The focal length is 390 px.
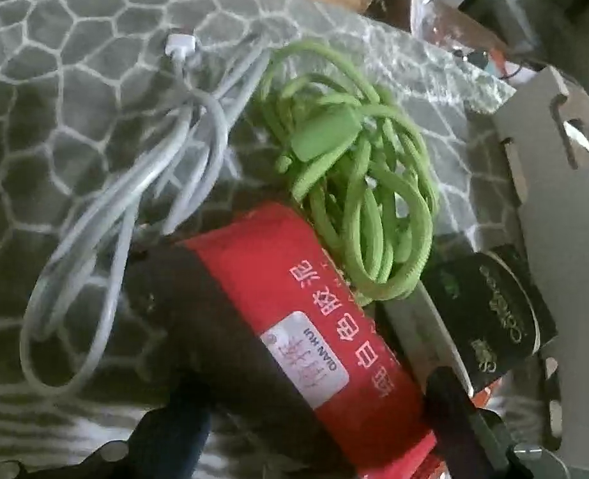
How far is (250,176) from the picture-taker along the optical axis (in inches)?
6.30

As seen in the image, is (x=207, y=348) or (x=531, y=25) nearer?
(x=207, y=348)

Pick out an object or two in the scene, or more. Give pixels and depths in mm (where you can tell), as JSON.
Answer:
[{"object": "dark tin", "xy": [496, 308], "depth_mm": 140}, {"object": "looped white cable", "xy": [119, 218]}, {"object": "tangled green cord", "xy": [368, 167]}, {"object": "red pack", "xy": [323, 346], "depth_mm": 99}]

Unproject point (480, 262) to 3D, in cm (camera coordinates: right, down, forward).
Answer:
(7.7, 0.9, 15.1)

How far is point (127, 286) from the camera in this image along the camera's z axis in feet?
0.42

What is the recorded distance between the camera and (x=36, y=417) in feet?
0.33

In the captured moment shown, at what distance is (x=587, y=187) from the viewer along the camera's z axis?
163 millimetres

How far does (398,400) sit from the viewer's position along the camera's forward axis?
9.9 cm

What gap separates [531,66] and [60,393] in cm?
88.7

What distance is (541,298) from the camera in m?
0.15

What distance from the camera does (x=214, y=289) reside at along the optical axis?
9.9 centimetres

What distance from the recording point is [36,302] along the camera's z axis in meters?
0.11

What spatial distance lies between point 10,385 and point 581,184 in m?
0.27

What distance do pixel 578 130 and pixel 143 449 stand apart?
33.2 cm

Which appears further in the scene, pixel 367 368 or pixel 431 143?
pixel 431 143

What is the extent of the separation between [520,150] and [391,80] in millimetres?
92

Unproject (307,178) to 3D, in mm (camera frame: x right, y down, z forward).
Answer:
(4, -21, 136)
